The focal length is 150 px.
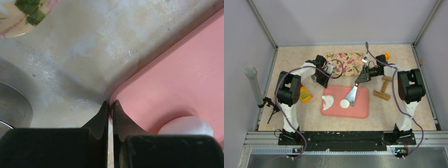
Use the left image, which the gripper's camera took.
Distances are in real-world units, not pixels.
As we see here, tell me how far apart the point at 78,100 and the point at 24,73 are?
5.1 centimetres

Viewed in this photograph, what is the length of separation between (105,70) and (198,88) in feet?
0.355

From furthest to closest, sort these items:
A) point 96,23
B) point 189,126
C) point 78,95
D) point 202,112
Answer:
point 202,112 > point 189,126 > point 78,95 > point 96,23

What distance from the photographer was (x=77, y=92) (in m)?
0.137

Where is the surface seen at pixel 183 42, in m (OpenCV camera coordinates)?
(0.062, -0.036, 0.131)

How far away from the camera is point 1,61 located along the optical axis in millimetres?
109

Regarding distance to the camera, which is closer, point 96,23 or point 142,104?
point 96,23

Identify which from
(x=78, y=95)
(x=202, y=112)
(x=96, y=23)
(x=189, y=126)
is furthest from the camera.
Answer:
(x=202, y=112)

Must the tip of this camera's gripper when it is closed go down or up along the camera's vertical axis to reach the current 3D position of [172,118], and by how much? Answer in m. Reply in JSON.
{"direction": "down", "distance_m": 0.023}

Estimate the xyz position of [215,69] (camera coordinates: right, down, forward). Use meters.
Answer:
(0.108, -0.015, 0.157)

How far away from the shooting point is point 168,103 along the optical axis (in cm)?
16.8

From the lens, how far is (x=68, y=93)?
135mm

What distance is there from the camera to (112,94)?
145mm

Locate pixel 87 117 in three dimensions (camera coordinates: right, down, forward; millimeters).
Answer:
(-25, 35, 156)

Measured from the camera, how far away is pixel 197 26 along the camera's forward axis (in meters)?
0.131

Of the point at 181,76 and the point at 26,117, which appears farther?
the point at 181,76

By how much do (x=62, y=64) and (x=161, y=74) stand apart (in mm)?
90

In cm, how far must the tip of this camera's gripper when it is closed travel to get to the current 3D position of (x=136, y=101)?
2.5

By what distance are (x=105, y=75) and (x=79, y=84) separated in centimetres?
2.5

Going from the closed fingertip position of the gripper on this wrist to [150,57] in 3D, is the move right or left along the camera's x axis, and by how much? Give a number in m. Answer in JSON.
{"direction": "right", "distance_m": 0.036}

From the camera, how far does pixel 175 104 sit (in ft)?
0.563

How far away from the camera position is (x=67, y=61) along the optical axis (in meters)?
0.120

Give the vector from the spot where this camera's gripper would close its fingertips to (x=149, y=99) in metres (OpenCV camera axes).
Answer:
(0.039, -0.003, 0.008)

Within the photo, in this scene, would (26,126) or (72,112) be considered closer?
(26,126)

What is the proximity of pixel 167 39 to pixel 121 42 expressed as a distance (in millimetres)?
42

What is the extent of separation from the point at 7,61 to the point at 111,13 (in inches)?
3.30

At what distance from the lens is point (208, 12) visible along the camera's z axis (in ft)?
0.415
